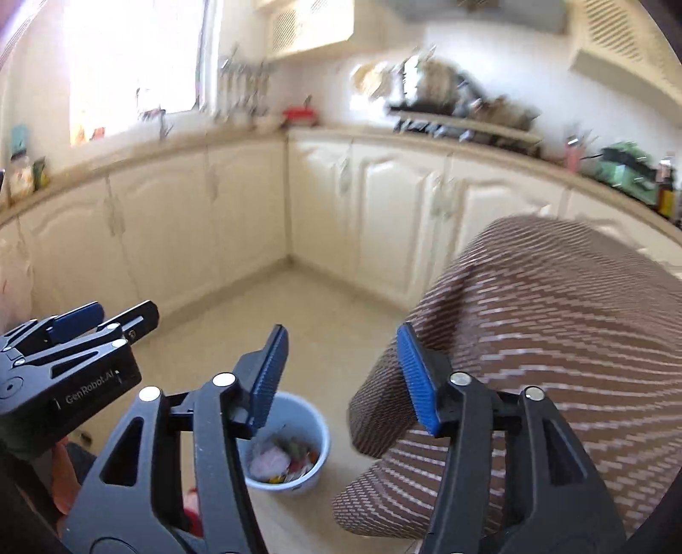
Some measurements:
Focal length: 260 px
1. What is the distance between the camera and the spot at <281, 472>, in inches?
The camera is 19.5 inches from the spot at <281, 472>.
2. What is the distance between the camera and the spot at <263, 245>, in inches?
The camera is 52.8 inches from the spot at <263, 245>.
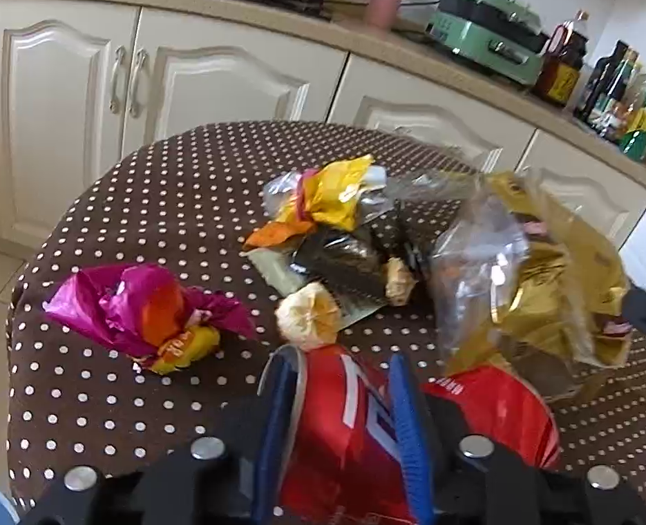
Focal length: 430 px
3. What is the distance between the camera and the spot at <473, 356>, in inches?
The camera is 6.7 inches from the spot at <473, 356>.
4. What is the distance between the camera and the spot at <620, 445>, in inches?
The camera is 7.9 inches from the spot at <620, 445>.
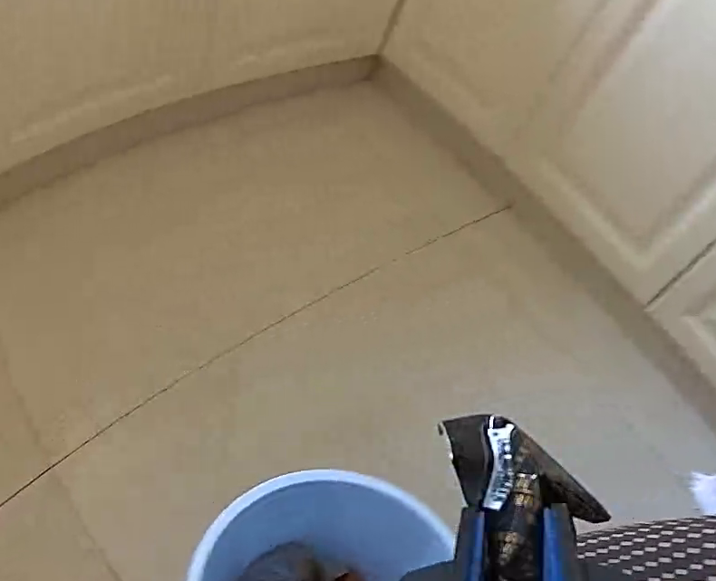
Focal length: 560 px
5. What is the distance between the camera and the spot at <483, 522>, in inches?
The camera is 4.2 inches from the spot at <483, 522>.
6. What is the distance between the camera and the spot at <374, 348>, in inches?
The camera is 33.9 inches from the spot at <374, 348>.
